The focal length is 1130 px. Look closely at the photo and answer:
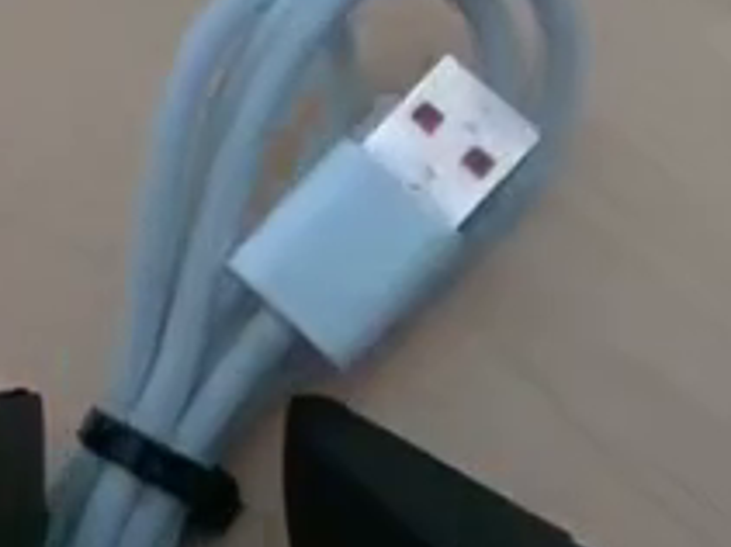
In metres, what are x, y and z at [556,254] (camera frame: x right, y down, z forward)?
(0.018, -0.002, 0.119)

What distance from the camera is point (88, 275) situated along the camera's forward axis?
4.45 inches

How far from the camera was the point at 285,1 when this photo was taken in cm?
10.1

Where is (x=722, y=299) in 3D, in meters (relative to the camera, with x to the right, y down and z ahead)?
(0.033, 0.002, 0.119)

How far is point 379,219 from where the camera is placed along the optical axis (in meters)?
0.103

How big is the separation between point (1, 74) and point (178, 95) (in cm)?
2.9

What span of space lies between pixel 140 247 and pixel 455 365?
0.111ft

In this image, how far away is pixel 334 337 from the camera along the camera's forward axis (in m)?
0.101

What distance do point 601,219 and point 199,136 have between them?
0.139ft

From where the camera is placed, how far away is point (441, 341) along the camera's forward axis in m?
0.115

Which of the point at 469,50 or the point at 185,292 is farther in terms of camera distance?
the point at 469,50

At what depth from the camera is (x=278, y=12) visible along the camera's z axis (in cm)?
10.1

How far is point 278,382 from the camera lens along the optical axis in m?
0.112

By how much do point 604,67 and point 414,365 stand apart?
38 mm

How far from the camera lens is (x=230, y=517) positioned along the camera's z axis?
10.5cm

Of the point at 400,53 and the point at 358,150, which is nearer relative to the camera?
the point at 358,150
